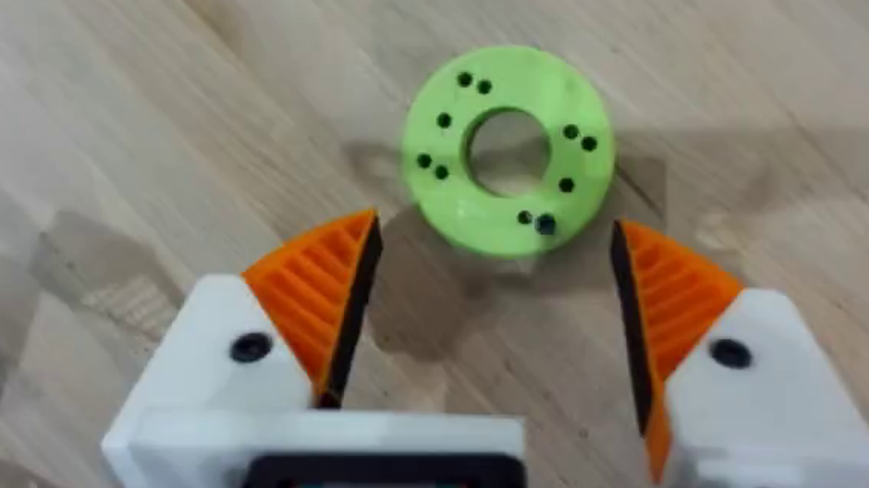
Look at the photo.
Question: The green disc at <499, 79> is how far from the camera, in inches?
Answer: About 9.2 inches.

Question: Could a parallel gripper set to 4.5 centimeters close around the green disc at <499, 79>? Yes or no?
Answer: no

